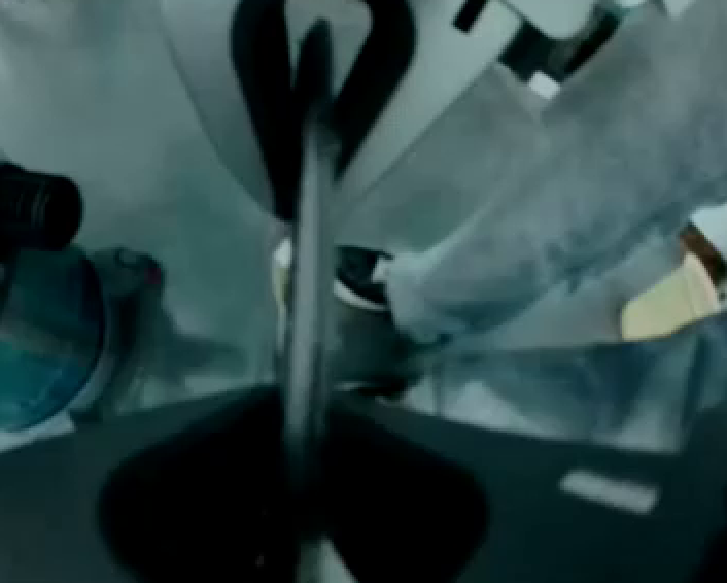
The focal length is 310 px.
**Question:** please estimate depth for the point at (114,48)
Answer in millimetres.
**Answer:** 549mm

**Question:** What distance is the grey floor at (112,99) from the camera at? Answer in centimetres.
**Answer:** 50.1cm

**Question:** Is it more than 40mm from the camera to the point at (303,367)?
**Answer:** Yes

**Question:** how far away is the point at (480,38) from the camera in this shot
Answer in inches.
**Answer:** 2.6in

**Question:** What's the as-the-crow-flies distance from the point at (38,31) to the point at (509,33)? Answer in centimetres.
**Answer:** 151.7cm

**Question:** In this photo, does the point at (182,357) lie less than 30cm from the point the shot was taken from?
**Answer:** No

